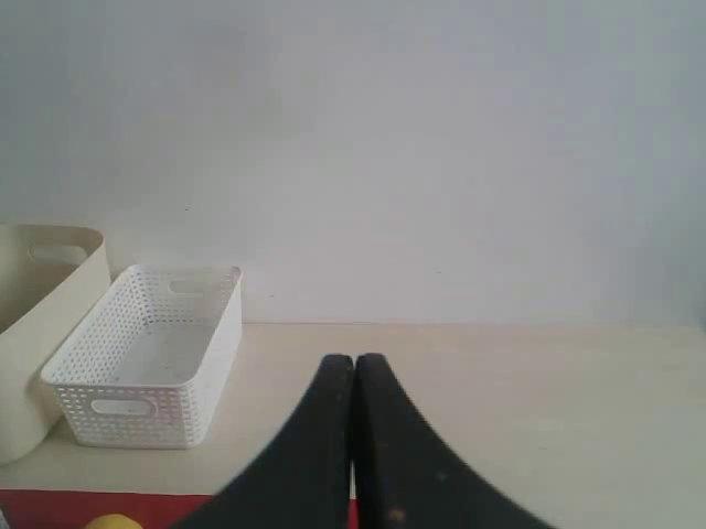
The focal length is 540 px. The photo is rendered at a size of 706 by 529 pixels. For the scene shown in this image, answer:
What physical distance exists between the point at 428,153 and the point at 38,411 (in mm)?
467

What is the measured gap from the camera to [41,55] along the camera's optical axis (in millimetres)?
557

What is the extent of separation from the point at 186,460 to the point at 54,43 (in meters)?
0.432

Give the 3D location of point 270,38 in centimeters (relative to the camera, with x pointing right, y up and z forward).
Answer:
(-7.9, 20.2, 53.9)

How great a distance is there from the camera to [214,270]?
0.667 m

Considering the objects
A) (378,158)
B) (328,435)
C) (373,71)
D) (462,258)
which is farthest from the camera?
(462,258)

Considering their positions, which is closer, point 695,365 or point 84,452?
point 84,452

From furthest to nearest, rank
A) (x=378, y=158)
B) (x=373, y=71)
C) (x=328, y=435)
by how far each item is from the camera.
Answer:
(x=378, y=158)
(x=373, y=71)
(x=328, y=435)

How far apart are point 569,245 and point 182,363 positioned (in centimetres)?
47.3

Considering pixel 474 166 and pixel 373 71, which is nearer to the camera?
pixel 373 71

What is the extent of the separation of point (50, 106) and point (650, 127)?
62.9 centimetres

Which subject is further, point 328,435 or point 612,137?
point 612,137

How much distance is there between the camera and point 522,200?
0.612m

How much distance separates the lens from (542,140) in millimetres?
578

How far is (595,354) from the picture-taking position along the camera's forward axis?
65.2 centimetres

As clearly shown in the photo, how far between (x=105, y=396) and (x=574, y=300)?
0.534m

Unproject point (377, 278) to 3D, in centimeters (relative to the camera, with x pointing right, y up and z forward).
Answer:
(3.3, -4.4, 67.3)

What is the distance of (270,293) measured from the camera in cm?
69.1

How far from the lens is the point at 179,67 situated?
55.7cm

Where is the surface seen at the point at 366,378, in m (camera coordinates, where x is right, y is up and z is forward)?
(0.003, -0.026, 0.102)

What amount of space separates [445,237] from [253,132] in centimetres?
25.0

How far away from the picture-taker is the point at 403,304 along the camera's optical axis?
2.268 feet

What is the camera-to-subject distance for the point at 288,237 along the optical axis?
64.9 cm
